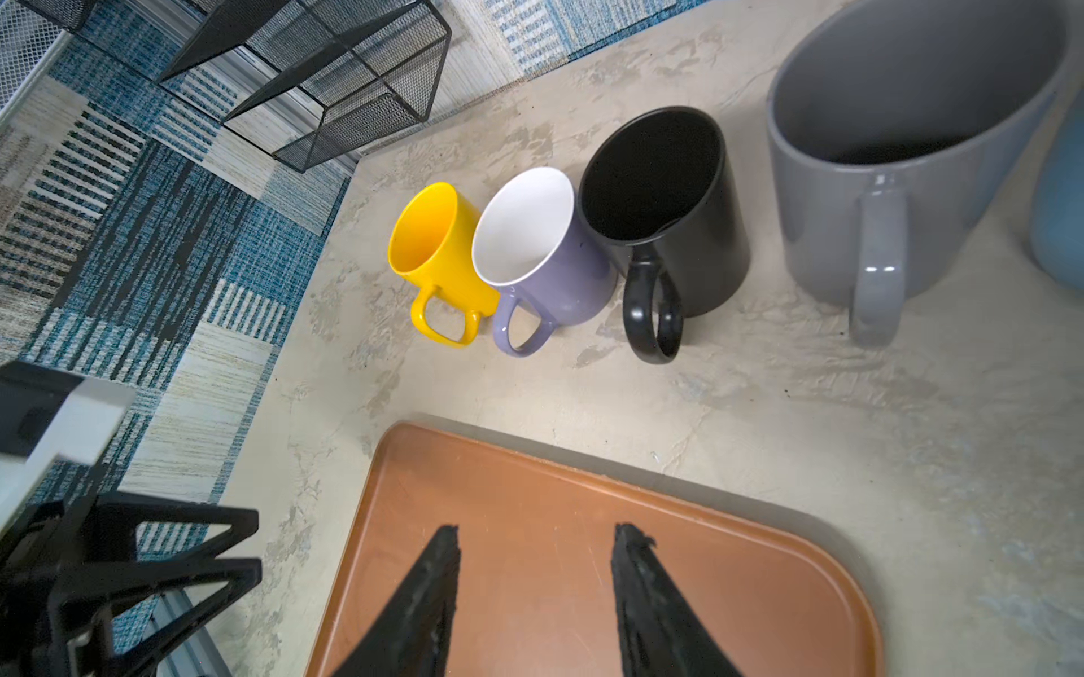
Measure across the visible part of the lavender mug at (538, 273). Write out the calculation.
True size ≈ 10.9 cm
Edges: (497, 192), (565, 325)
Size in pixels = √((565 - 497)² + (325 - 192)²) = 149 px
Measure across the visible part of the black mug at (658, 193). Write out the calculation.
True size ≈ 12.0 cm
Edges: (630, 121), (705, 313)
Size in pixels = √((705 - 630)² + (313 - 121)²) = 206 px
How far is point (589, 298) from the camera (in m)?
0.285
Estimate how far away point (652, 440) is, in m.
0.250
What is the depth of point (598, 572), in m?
0.238
